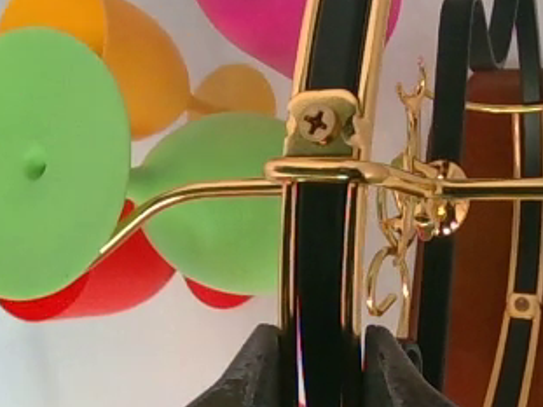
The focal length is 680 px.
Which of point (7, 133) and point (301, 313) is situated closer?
point (301, 313)

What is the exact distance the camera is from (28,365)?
1.918 feet

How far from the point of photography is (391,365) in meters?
0.11

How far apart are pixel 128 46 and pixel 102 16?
18mm

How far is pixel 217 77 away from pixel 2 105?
1.020 feet

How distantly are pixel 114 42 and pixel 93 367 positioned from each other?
11.64 inches

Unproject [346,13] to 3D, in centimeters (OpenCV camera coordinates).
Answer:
(1.5, -3.6, 13.2)

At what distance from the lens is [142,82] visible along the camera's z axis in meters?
0.37

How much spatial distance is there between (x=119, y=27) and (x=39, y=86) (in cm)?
16.2

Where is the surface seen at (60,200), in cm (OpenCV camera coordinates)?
(-5.9, -0.1, 19.7)

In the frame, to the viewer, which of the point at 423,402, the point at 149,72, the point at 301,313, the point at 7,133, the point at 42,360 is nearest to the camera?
the point at 423,402

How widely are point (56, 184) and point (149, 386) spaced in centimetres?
35.3

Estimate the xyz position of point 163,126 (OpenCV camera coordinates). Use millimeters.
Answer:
(-61, -43, 403)

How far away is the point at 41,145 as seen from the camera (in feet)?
0.66

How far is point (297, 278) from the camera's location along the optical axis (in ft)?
0.42

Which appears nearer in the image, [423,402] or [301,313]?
[423,402]

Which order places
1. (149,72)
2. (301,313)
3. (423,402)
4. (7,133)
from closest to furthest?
(423,402)
(301,313)
(7,133)
(149,72)

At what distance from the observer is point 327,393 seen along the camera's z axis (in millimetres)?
130

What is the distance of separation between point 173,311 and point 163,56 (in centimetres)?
20.4

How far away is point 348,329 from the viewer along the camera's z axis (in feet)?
0.42

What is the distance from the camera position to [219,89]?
0.51 m

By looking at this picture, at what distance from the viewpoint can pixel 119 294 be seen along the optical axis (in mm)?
361
